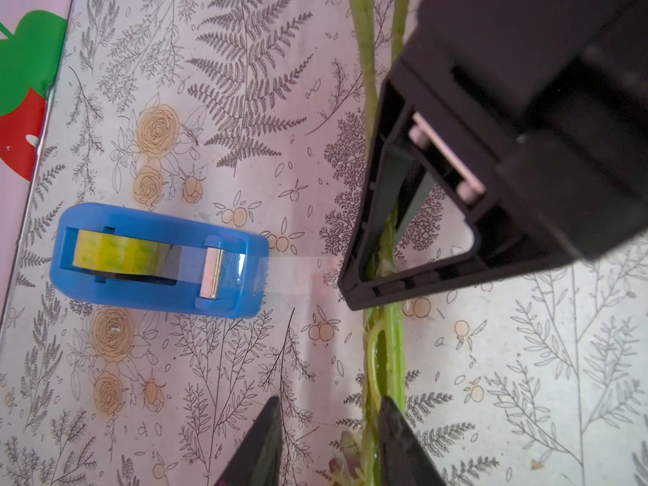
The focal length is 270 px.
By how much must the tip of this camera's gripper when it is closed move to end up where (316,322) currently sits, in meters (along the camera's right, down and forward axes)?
(-0.008, -0.008, 0.073)

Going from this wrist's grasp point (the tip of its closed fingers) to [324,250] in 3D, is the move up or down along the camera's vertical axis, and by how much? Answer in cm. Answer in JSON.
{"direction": "up", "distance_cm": 4.8}

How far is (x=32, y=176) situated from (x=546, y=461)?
1.337ft

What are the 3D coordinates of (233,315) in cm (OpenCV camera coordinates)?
(-5.1, 3.9, 15.5)

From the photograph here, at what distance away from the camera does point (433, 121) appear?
0.069 metres

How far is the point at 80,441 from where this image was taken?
19.8 centimetres

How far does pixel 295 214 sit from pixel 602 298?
0.567 feet

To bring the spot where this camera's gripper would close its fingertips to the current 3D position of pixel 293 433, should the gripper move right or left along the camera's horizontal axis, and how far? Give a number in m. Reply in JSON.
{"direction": "left", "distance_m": 0.022}

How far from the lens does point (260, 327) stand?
175 millimetres

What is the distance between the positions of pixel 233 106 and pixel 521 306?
21.7 centimetres

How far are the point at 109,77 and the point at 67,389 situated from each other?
0.746 ft

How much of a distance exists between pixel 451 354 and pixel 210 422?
0.156 metres

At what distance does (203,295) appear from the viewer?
0.144 meters

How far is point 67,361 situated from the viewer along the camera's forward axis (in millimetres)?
209

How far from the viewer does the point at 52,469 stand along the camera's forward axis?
0.202 meters

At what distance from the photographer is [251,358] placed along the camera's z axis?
17.4 centimetres

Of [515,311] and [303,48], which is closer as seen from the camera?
[515,311]

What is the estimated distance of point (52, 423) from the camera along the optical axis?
0.676 feet

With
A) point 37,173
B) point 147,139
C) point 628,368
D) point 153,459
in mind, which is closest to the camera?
point 628,368

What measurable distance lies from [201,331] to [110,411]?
9.0cm

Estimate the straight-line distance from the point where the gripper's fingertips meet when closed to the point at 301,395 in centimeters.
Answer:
8.0

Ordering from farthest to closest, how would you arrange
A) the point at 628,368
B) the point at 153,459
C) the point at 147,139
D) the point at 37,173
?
the point at 37,173 > the point at 147,139 > the point at 153,459 > the point at 628,368

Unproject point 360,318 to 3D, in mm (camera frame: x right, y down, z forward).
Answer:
(22, 42, 160)

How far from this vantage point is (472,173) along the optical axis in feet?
0.210

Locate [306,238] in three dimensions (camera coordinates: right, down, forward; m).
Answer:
(-0.011, -0.002, 0.174)

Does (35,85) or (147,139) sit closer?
(147,139)

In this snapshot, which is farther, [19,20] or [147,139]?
[19,20]
